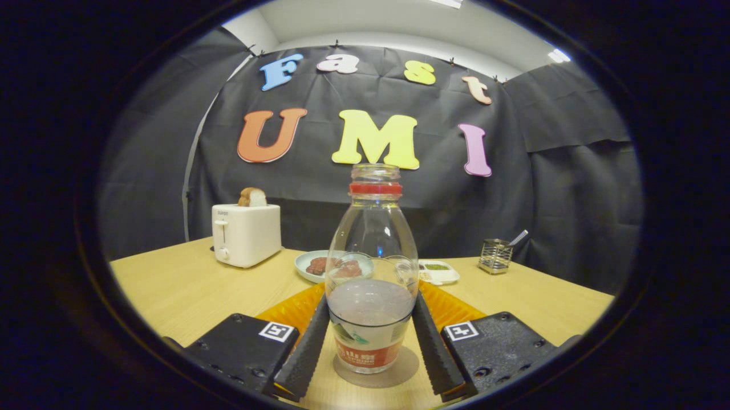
Operator: what's the real distance the surface at <447, 270> to the surface at <215, 226>
Answer in a sentence.
Robot: distance from the surface at <447, 270> to the surface at <215, 226> is roughly 0.596 metres
Operator: How do the surface at <323, 179> and the surface at <447, 270> compare, which is closer to the camera? Answer in a sentence.
Robot: Between the surface at <323, 179> and the surface at <447, 270>, the one closer to the camera is the surface at <447, 270>.
Operator: How far back from the surface at <240, 253> is the surface at <340, 120> along the optical axis? Answer in a sentence.
Robot: The distance from the camera to the surface at <340, 120> exceeds that to the surface at <240, 253> by 0.353 metres.
Operator: Determine the distance from the surface at <364, 154> to the surface at <340, 120>. Answer in a sentence.
Robot: From the surface at <364, 154> to the surface at <340, 120> it is 0.209 metres.
